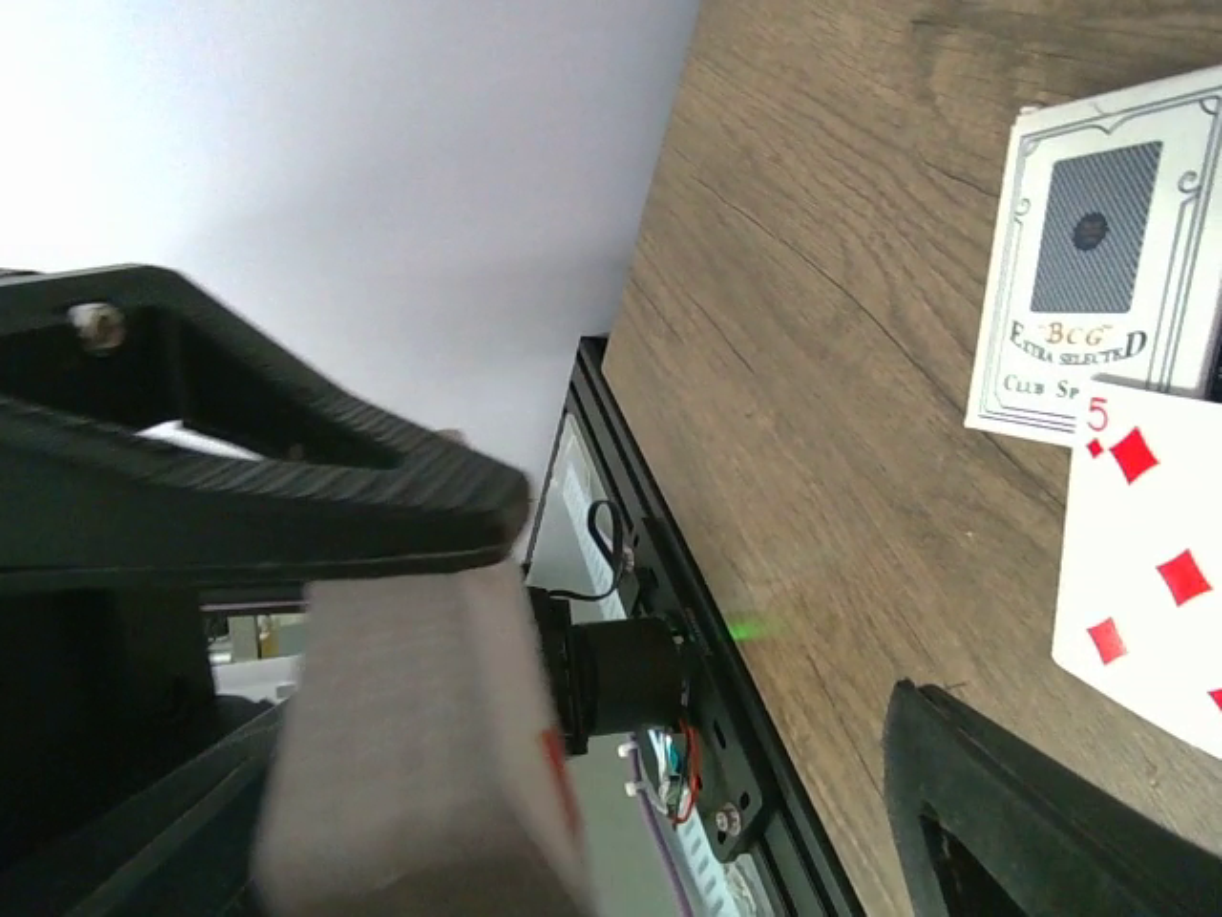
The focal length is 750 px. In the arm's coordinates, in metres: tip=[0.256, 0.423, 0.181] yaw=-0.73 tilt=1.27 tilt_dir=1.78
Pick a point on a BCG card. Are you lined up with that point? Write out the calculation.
BCG card: at (1104, 272)
Spot straight below the gripper: right of the image
Offset right in the image ≈ -0.029 m
Offset up in the image ≈ 0.095 m
Image right, in the arm's axes = (cos(yaw), sin(yaw)) = (cos(-0.73), sin(-0.73)) = (0.745, -0.667)
Image up, in the arm's axes = (-sin(yaw), cos(yaw)) = (0.667, 0.745)
Move = offset right × image right + offset up × image up = -0.029 × (0.745, -0.667) + 0.095 × (0.667, 0.745) = (0.042, 0.090) m
New position = tip + move = (0.256, 0.423) + (0.042, 0.090) = (0.298, 0.513) m
Distance to move = √(0.042² + 0.090²) = 0.099 m
Lined up (within 0.02 m)? 0.099 ≥ 0.02, so no
